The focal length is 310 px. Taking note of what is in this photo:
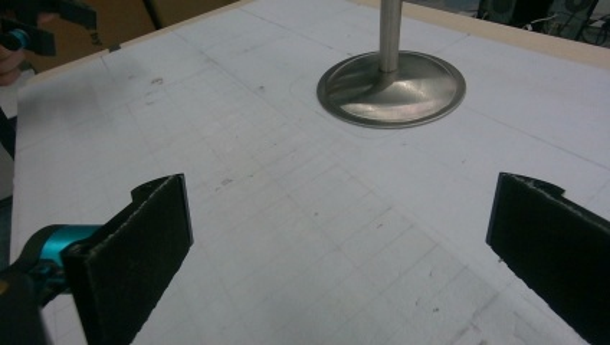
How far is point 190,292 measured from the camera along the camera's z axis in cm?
19.3

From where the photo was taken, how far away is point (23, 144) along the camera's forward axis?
0.347m

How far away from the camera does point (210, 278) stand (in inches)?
7.79

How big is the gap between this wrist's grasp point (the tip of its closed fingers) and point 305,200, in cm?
11.9

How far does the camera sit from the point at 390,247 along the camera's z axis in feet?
0.639

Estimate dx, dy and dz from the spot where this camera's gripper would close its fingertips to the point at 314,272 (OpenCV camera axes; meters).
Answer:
(-0.003, 0.052, 0.078)

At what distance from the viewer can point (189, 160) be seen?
0.282 metres

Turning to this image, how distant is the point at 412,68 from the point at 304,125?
0.134m

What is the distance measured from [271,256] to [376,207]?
0.079 m

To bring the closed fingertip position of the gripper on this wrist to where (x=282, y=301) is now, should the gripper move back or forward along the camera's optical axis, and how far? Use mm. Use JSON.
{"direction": "forward", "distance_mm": 69}

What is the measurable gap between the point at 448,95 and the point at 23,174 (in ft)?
1.378

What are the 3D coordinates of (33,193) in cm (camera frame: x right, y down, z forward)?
(-24.8, 1.8, 28.4)

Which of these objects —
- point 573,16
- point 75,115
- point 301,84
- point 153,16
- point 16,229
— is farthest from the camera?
point 153,16

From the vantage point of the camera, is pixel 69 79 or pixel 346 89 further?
pixel 69 79

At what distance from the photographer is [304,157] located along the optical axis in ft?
0.863

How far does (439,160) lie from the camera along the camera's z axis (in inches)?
9.48

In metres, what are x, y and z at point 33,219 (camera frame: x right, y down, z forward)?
(-0.226, 0.039, 0.260)

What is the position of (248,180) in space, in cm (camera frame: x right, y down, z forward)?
(-4.5, 0.6, 25.3)

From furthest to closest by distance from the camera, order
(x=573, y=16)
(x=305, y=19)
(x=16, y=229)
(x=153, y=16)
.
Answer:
1. (x=153, y=16)
2. (x=573, y=16)
3. (x=305, y=19)
4. (x=16, y=229)

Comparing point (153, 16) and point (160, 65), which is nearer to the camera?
point (160, 65)

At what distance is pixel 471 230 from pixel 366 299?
0.081 m

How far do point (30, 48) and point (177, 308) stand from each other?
12.11 inches

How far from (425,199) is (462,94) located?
0.136m

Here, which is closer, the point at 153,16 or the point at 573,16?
the point at 573,16

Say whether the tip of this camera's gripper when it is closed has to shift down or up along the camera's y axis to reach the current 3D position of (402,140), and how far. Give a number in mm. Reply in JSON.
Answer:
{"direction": "up", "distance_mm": 36}

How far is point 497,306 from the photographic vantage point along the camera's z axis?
16.3cm

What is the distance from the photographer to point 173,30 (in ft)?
1.775
